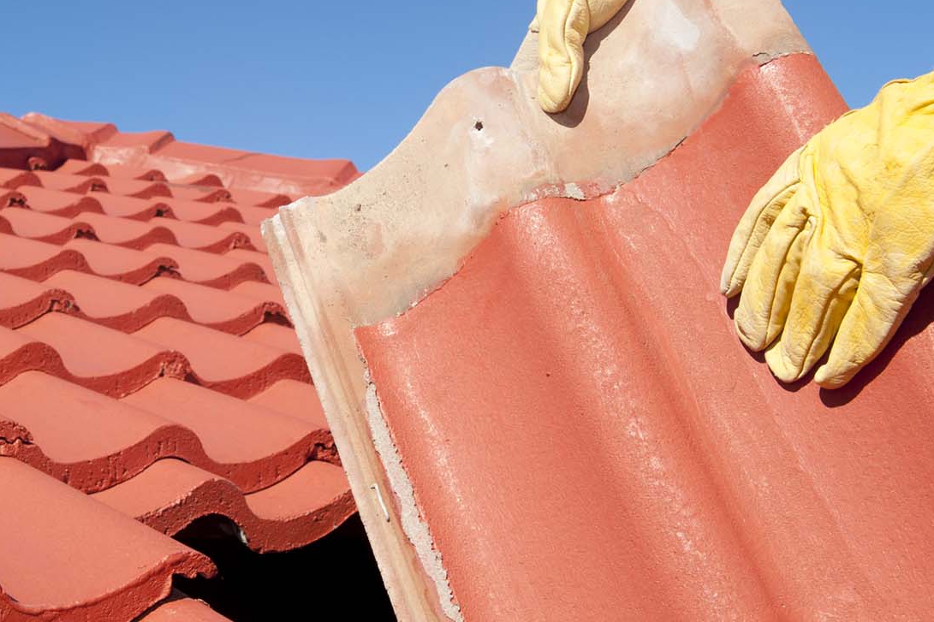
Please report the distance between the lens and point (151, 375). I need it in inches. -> 54.5
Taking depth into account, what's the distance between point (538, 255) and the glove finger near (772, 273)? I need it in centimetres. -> 15.8
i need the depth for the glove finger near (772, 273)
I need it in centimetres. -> 89.1
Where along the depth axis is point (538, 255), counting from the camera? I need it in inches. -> 39.6
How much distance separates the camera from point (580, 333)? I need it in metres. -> 0.961
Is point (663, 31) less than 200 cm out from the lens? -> yes
